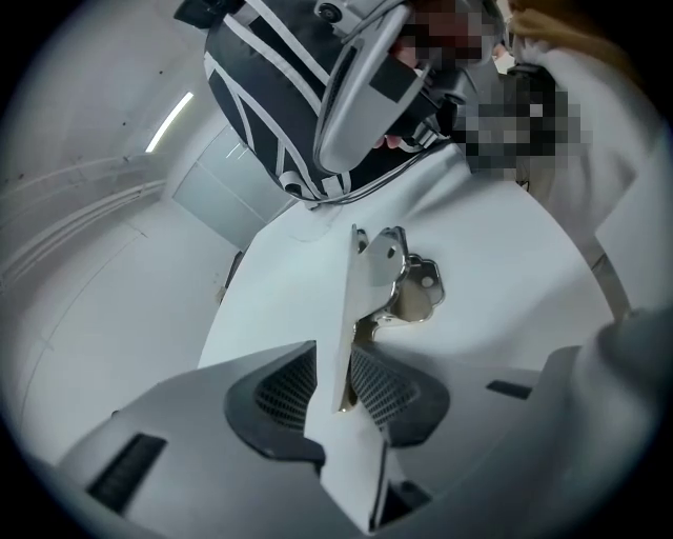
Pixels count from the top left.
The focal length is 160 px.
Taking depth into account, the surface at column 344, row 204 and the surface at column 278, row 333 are 214 mm apart.
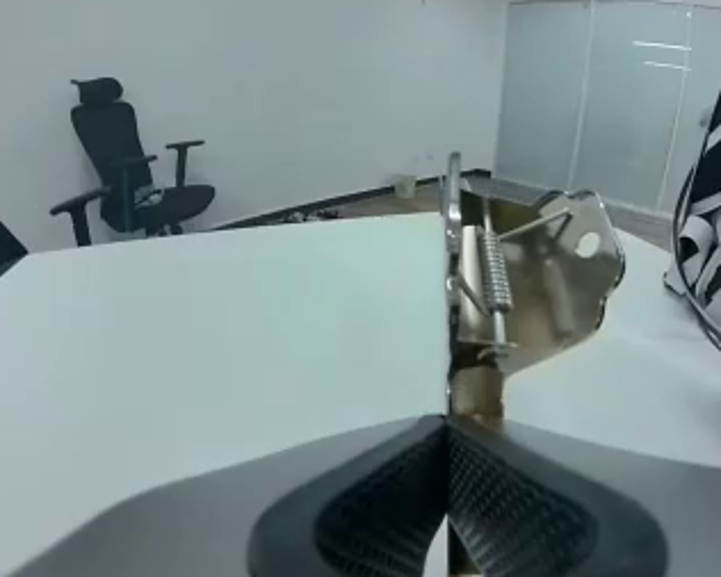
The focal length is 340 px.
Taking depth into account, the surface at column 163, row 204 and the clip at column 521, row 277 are 2205 mm apart.
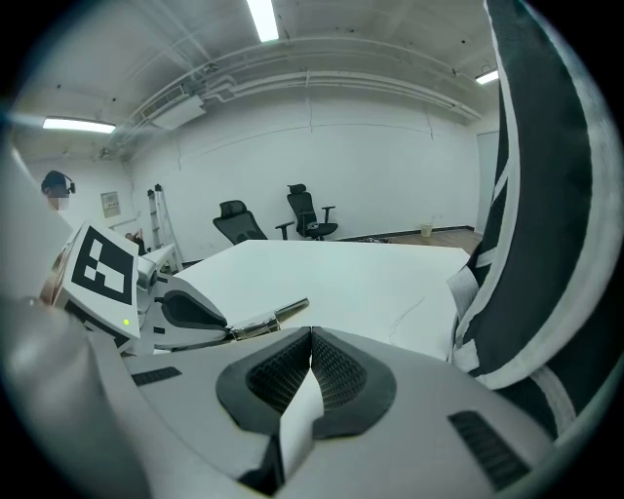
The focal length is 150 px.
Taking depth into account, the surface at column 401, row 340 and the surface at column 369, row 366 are 133 mm apart.
